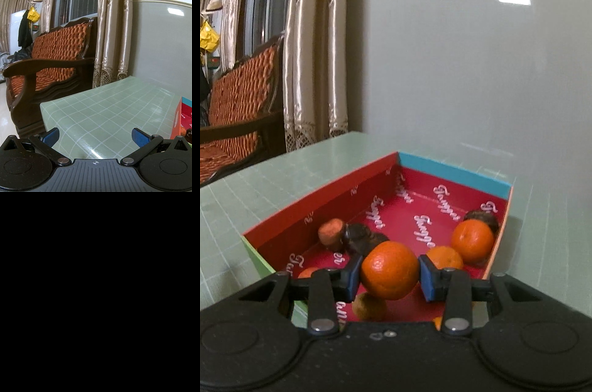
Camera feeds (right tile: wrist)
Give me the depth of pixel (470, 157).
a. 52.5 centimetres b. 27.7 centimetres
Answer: a
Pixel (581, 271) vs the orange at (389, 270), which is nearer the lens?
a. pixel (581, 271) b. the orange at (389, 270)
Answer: b
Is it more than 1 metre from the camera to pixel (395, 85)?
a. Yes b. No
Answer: b
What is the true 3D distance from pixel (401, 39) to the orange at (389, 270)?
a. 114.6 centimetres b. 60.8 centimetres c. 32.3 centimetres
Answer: b
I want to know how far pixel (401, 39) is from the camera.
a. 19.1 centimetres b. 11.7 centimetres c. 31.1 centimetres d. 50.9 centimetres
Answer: d
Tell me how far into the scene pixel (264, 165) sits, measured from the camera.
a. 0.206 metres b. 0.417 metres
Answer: b
